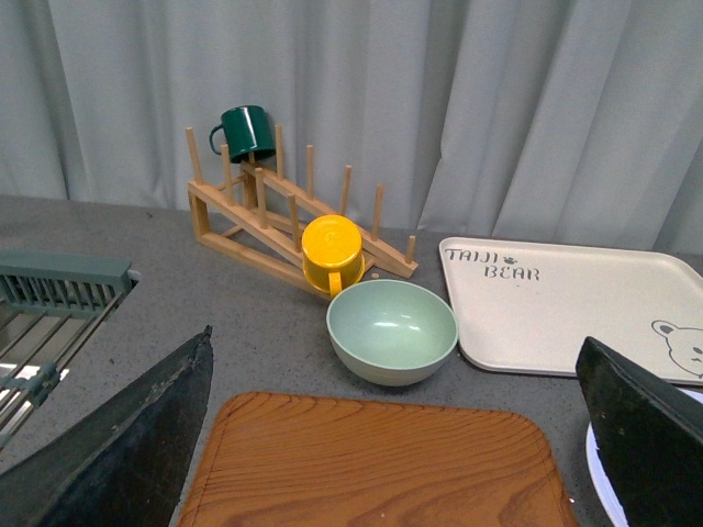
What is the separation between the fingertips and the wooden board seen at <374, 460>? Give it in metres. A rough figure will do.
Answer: 0.31 meters.
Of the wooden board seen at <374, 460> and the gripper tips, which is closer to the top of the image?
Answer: The gripper tips.
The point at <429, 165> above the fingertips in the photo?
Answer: Yes.
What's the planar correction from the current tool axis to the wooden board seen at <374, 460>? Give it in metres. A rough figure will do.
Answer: Right 0.01 meters, down 0.26 meters.
